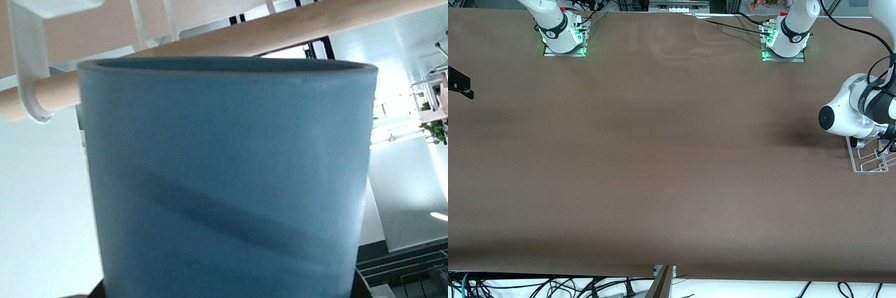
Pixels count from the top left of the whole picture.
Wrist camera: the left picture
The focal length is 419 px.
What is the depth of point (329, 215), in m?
0.09
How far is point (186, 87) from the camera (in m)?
0.08
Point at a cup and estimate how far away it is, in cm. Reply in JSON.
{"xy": [231, 211], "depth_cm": 8.4}
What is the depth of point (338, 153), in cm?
8.9
